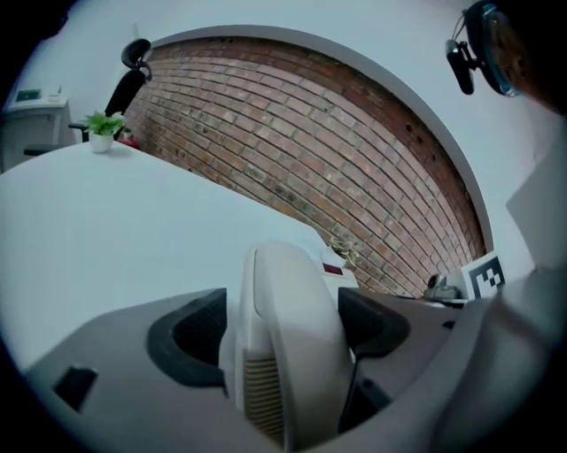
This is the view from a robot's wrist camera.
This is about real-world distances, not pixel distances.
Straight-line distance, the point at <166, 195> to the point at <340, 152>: 0.574 m.
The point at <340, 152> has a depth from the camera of 0.475 m.
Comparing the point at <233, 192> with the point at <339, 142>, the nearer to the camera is the point at <233, 192>.
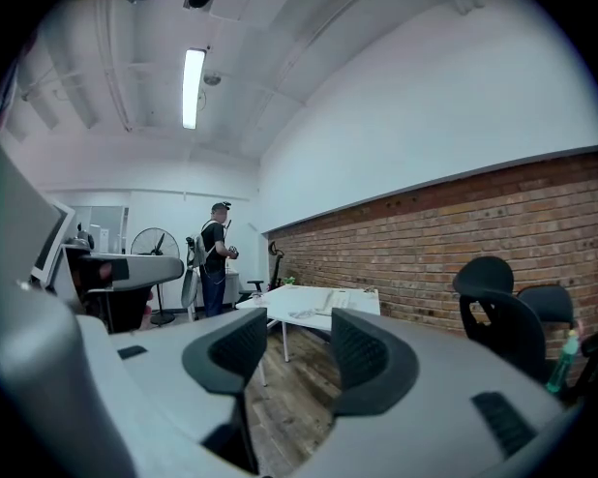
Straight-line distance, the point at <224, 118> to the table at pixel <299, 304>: 2.851 m.
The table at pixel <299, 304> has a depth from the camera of 0.822 m.
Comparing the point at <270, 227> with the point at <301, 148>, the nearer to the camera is the point at <301, 148>.
